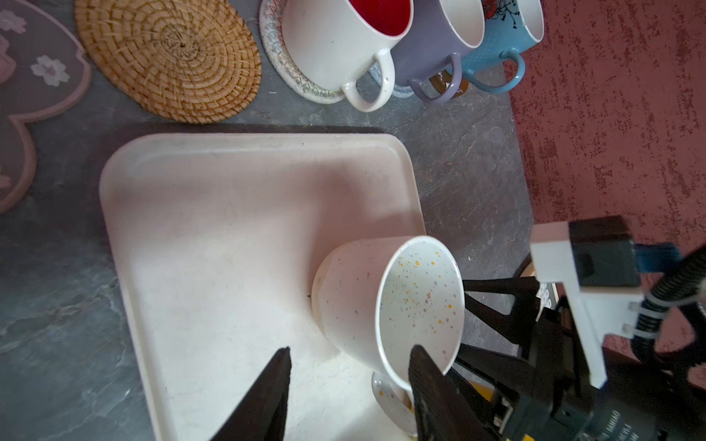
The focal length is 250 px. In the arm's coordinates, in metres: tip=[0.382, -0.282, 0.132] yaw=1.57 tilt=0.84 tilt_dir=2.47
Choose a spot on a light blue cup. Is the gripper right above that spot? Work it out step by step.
Light blue cup: pixel (516, 22)
Spot straight below the gripper: (258, 312)
Error right in the picture ≈ 0.232 m
Error up in the picture ≈ 0.281 m
Picture right, in the arm's axes = (cos(yaw), sin(yaw)) = (cos(1.57), sin(1.57)) = (0.001, 1.000)
Picture up, in the arm's axes = (-sin(yaw), cos(yaw)) = (-1.000, 0.001)
Move = error right * picture right + error up * picture up = 0.232 * (0.001, 1.000) + 0.281 * (-1.000, 0.001) = (-0.281, 0.232) m
Target = tip + move = (0.382, -0.282) + (-0.281, 0.232) = (0.101, -0.050) m
Distance to move = sqrt((-0.281)^2 + 0.232^2) = 0.364 m
Lined up (within 0.02 m)? 0.364 >= 0.02, so no
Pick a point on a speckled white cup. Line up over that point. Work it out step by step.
Speckled white cup: pixel (408, 288)
Spot straight below the gripper: (258, 312)
Error right in the picture ≈ 0.110 m
Error up in the picture ≈ 0.014 m
Picture right, in the arm's axes = (cos(yaw), sin(yaw)) = (cos(1.57), sin(1.57)) = (0.001, 1.000)
Picture up, in the arm's axes = (-sin(yaw), cos(yaw)) = (-1.000, 0.001)
Move = error right * picture right + error up * picture up = 0.110 * (0.001, 1.000) + 0.014 * (-1.000, 0.001) = (-0.014, 0.110) m
Target = tip + move = (0.382, -0.282) + (-0.014, 0.110) = (0.368, -0.172) m
Distance to move = sqrt((-0.014)^2 + 0.110^2) = 0.111 m
Lined up before the move (within 0.02 m)? 0.111 >= 0.02, so no
